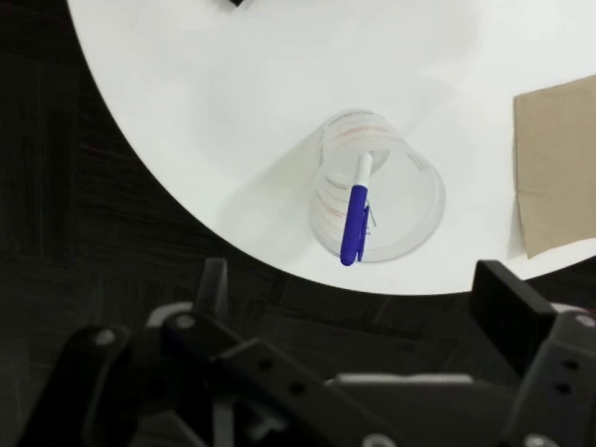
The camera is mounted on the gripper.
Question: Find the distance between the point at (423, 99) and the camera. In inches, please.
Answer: 15.0 in

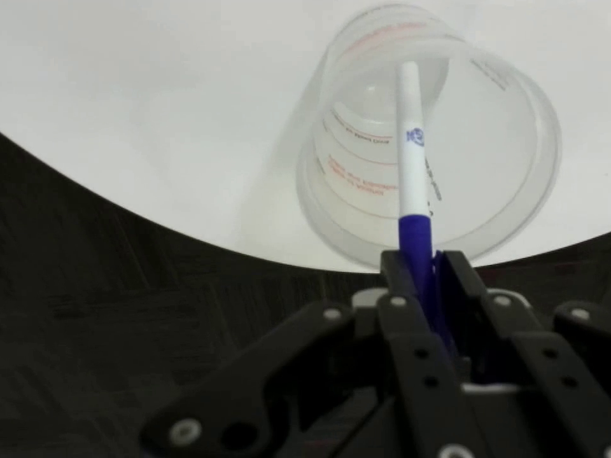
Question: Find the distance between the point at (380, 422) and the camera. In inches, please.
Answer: 3.4 in

